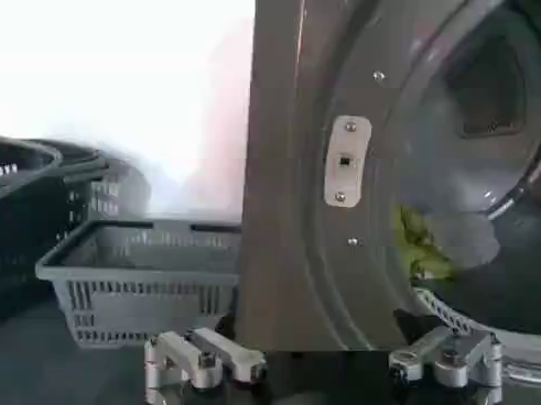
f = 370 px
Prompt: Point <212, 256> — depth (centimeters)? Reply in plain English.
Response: The camera sees point <212, 256> at a depth of 51.3 cm.

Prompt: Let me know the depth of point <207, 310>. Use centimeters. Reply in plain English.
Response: In this image, the depth of point <207, 310> is roughly 40.1 cm.

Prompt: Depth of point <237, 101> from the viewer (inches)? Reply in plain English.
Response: From the lens, point <237, 101> is about 19.1 in away.

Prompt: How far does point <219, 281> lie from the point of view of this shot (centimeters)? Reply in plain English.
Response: The estimated depth of point <219, 281> from the camera is 38.5 cm.

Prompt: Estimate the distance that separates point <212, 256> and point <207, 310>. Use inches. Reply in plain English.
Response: The distance separating point <212, 256> and point <207, 310> is roughly 4.7 in.

